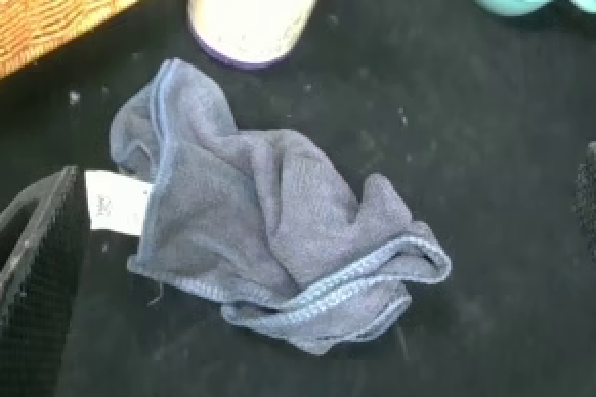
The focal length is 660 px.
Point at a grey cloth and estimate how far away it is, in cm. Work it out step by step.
Location: (265, 242)
Opposite edges: (111, 139), (404, 309)
Size in pixels = √((404 - 111)² + (309 - 139)²) = 339 px
Real size ≈ 15.3 cm
Depth = focal length · real size / size in pixels = 660 · 15.3 / 339 = 29.8 cm
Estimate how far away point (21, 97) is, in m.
0.322
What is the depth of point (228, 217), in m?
0.283
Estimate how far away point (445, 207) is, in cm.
35.6
